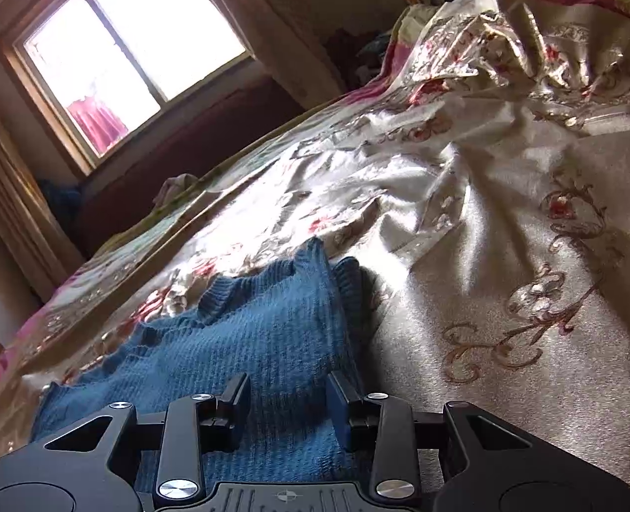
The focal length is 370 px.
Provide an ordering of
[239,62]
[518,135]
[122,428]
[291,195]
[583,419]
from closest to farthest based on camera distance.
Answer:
[122,428] < [583,419] < [518,135] < [291,195] < [239,62]

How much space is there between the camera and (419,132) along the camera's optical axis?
0.450 meters

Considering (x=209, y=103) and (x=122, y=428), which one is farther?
(x=209, y=103)

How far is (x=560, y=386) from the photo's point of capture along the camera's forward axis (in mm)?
114

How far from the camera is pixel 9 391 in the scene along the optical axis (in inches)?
18.25

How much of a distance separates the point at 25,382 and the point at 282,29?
6.172ft

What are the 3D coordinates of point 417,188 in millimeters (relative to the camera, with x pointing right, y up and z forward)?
(91, 60, 316)

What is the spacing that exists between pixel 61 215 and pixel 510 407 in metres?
2.560

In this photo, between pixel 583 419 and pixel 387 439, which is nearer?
pixel 387 439

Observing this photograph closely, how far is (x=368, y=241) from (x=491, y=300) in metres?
0.127

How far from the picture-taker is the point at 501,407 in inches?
4.89

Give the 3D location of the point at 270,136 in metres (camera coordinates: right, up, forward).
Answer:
(-0.132, 0.368, 1.087)

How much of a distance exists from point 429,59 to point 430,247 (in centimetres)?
60.8

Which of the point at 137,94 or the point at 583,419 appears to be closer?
the point at 583,419

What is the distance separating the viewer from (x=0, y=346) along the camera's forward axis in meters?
1.150

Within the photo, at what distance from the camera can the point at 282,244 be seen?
374 mm

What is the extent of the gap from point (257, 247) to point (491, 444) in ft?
1.162

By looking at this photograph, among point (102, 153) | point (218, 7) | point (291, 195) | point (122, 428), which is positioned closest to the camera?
point (122, 428)

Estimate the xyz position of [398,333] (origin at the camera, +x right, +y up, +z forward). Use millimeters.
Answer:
(44, -40, 188)

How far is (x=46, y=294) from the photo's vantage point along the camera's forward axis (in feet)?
6.335

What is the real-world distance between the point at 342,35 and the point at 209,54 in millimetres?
840

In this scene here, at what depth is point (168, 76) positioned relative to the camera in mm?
2034

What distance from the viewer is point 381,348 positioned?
0.187 meters
